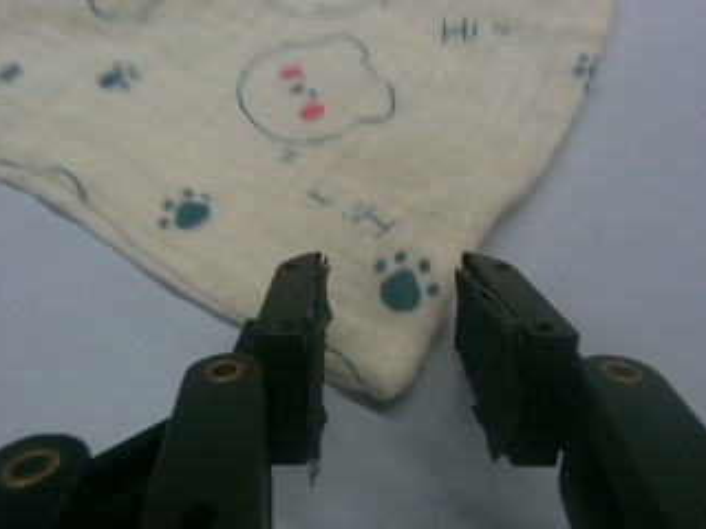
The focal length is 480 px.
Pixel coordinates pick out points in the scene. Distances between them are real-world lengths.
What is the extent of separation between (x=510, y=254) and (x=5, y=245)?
146mm

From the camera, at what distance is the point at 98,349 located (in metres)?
0.123

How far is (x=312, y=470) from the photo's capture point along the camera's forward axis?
10.4 cm

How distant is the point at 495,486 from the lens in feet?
0.333

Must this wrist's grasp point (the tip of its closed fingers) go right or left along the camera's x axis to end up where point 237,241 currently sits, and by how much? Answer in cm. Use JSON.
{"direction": "left", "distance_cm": 4.1}

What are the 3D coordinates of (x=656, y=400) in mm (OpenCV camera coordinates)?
(39, 17, 62)

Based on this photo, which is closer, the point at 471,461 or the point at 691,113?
the point at 471,461

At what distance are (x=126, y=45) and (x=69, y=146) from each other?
0.173 ft

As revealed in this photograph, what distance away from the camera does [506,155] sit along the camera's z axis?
144 millimetres

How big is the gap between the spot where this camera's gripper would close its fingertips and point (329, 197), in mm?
41

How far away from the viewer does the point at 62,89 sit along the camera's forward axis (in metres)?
0.174

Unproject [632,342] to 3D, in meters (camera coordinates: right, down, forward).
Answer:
(0.067, 0.019, 0.114)

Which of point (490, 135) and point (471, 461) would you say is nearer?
point (471, 461)

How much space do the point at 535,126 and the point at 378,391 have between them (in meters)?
0.096

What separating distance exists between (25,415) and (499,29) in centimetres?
19.0

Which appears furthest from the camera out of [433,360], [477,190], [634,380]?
[477,190]

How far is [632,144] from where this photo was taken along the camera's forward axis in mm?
143

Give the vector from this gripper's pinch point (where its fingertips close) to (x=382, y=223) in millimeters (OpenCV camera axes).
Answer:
(0, -18, 21)

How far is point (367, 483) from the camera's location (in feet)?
0.339

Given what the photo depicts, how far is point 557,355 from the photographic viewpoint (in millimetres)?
69

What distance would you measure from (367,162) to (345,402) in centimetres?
7.2

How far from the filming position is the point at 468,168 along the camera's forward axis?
141 mm

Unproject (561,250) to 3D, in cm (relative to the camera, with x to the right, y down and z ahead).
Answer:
(5.5, -0.4, 12.7)

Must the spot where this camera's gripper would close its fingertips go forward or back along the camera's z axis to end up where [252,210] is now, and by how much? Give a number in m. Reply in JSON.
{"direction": "forward", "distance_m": 0.028}

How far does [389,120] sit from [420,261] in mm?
59

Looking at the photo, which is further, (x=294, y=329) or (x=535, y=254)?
(x=535, y=254)

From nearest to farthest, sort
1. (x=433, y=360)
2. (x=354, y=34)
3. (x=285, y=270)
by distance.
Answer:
1. (x=285, y=270)
2. (x=433, y=360)
3. (x=354, y=34)
